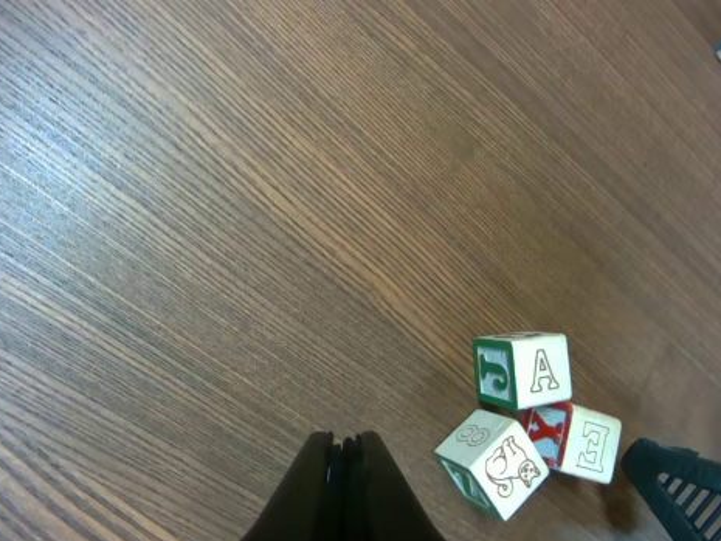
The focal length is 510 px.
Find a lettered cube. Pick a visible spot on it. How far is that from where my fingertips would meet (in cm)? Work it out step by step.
Where the fingertips would meet: at (344, 458), depth ≈ 9.5 cm
Lettered cube: at (523, 358), depth ≈ 21.5 cm
Ahead = object depth - fingertip depth = 21.5 - 9.5 = 12.0 cm
Right of the fingertips ≈ 7.5 cm
Down from the fingertips ≈ 0.0 cm
Distance = sqrt(ahead^2 + right^2 + down^2) = sqrt(12.0^2 + 7.5^2 + 0.0^2) = 14.2 cm
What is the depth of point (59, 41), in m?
0.188
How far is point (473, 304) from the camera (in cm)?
24.4
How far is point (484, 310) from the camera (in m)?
0.246
